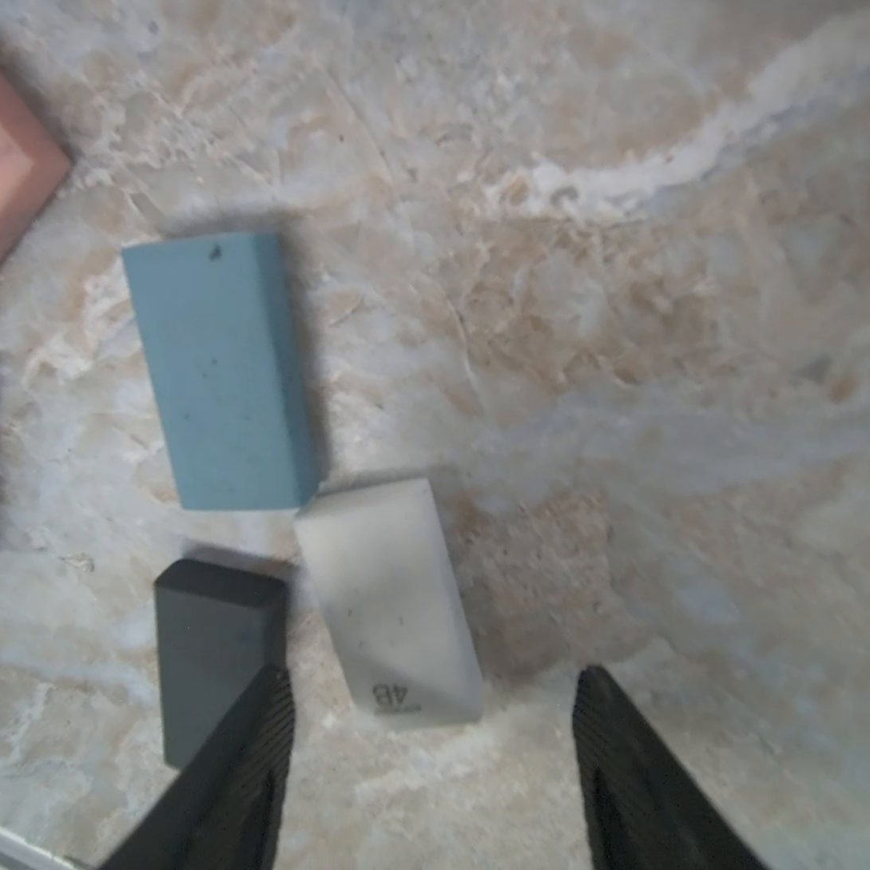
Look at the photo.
Input: Suppose the image is a map with north at the top. Is the block eraser @ (208, 285) north of the white eraser @ (368, 535)?
A: yes
B: no
Output: A
Input: Which way, leftward or rightward in the camera's view, must the block eraser @ (208, 285) be slid to knock into the white eraser @ (368, 535)?
A: leftward
B: rightward
Output: B
Input: Drawing a vertical line through the block eraser @ (208, 285), how many of the white eraser @ (368, 535) and the block eraser @ (208, 285) lie strictly to its left in the picture: one or none?
A: none
B: one
Output: A
